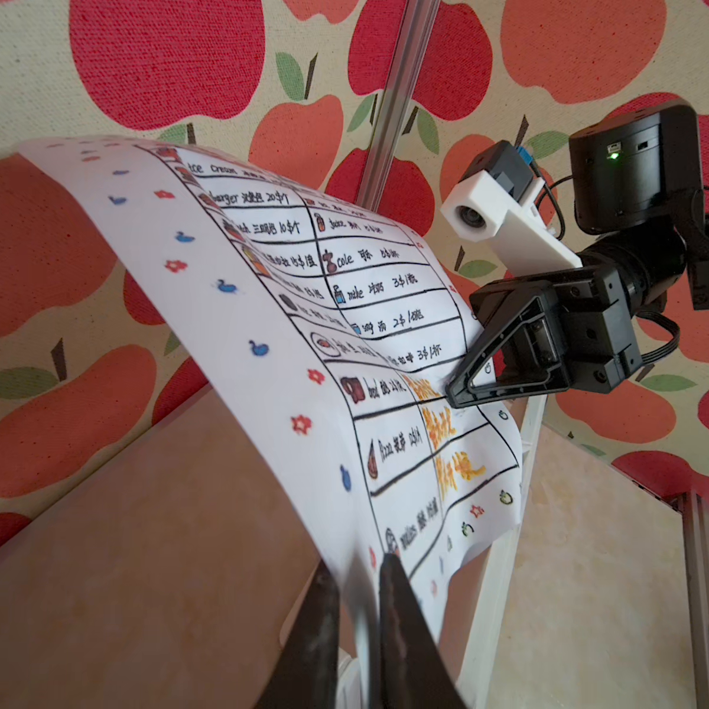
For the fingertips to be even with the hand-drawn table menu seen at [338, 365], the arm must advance five centimetres.
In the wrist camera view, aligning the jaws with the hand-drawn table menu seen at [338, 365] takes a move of one centimetre left and two centimetres up.
